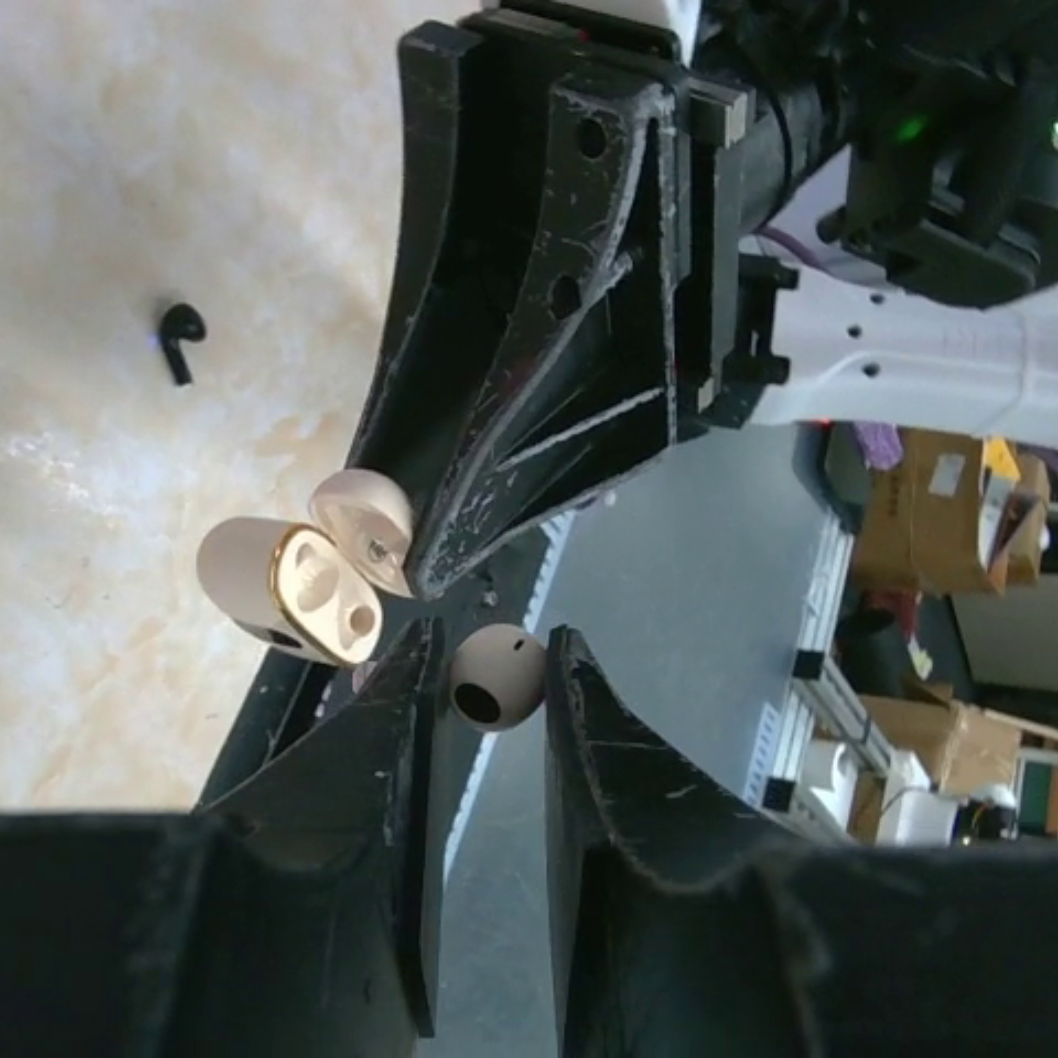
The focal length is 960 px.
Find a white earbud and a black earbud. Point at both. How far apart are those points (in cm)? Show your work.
White earbud: at (499, 666), depth ≈ 14.4 cm
Black earbud: at (181, 329), depth ≈ 36.8 cm
Difference in the image plane ≈ 15.6 cm
Depth difference = 36.8 - 14.4 = 22.4 cm
Total distance = sqrt(difference in the image plane^2 + depth difference^2) = sqrt(15.6^2 + 22.4^2) = 27.3 cm
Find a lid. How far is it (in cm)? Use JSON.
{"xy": [362, 508], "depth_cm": 21.9}
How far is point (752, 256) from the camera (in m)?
0.444
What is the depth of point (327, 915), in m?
0.065
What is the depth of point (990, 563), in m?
3.111
